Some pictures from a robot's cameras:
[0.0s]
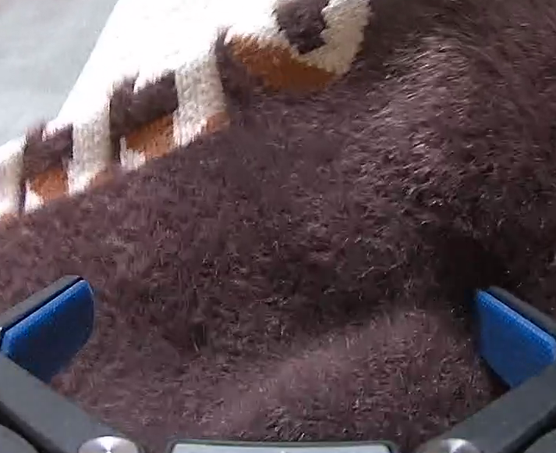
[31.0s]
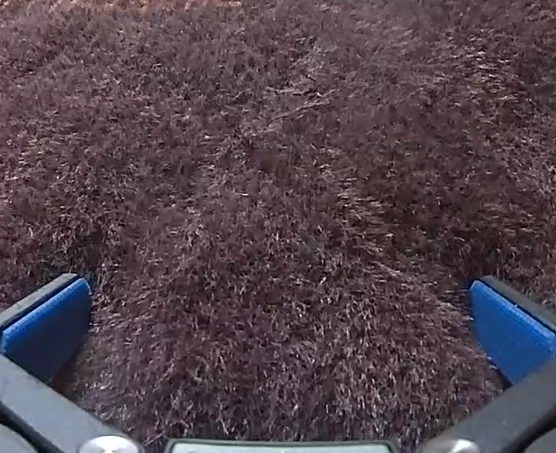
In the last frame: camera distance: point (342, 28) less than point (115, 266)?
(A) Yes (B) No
(B) No
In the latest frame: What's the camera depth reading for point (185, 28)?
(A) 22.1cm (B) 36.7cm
(A) 22.1cm
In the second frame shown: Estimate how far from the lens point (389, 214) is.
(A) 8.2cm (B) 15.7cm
(B) 15.7cm
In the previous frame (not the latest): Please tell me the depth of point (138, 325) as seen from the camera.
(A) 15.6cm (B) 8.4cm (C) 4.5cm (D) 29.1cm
(A) 15.6cm
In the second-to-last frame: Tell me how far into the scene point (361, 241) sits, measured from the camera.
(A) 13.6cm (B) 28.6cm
(A) 13.6cm
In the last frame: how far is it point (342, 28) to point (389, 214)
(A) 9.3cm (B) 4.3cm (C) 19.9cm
(A) 9.3cm
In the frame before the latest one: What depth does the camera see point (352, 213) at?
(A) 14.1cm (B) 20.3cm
(A) 14.1cm
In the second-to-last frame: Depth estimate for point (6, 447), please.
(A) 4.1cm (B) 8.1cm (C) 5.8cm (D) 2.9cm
(C) 5.8cm
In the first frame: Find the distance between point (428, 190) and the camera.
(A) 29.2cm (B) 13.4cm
(B) 13.4cm
